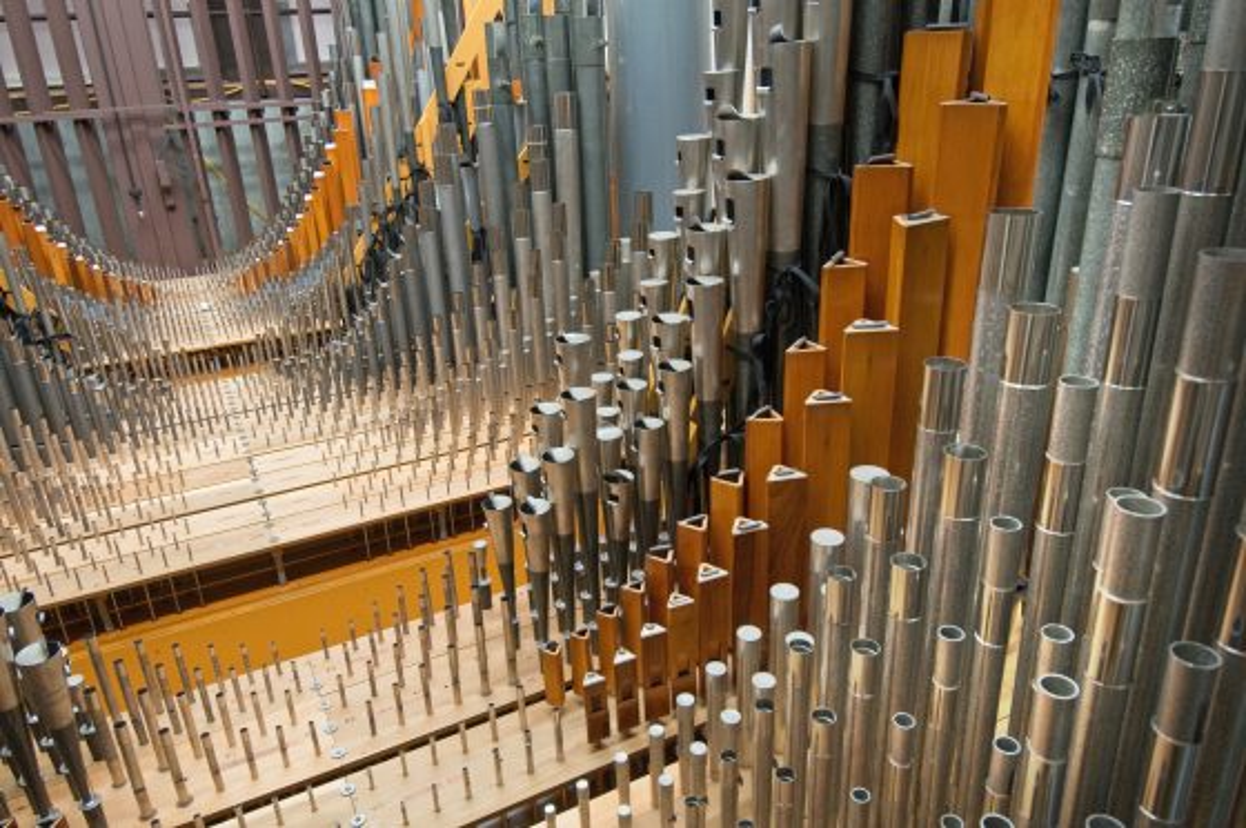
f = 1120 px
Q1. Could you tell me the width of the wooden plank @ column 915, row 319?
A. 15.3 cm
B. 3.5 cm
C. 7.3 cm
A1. C. 7.3 cm

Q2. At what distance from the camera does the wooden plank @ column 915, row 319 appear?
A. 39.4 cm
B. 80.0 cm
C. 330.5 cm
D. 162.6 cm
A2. D. 162.6 cm

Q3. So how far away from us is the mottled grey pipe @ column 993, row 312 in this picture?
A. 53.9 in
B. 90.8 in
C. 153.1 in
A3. A. 53.9 in

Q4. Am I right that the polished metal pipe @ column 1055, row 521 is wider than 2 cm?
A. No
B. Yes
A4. B. Yes

